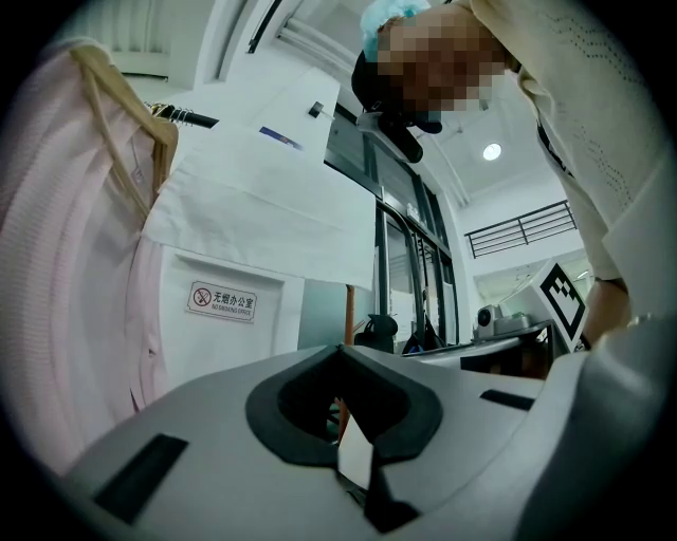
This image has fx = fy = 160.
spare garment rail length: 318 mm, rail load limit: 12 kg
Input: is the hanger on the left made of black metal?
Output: No, it's light brown and looks wooden.
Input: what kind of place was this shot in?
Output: It looks like an indoor office or lab space with white walls and tall dark-framed windows or glass doors.
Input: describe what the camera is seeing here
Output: A fisheye view over a grey gripper shows pink fabric by a wooden hanger on the left, a white cloth hanging in the middle, and a person with a blurred face leaning in from the upper right.
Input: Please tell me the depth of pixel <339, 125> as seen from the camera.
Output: about 7.2 ft
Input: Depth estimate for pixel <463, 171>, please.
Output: about 12.0 ft
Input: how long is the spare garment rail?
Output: The spare garment rail is 318 mm long.
